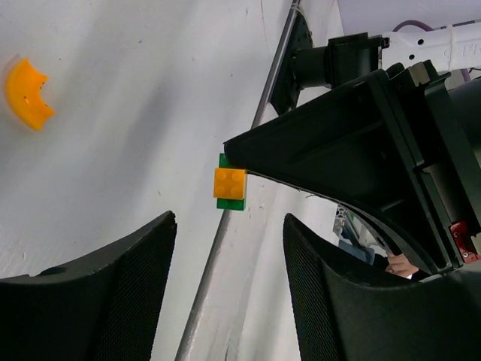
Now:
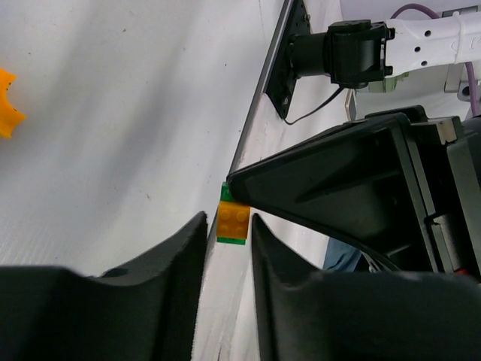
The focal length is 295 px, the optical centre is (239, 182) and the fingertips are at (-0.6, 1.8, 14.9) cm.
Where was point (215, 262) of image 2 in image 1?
[221, 261]
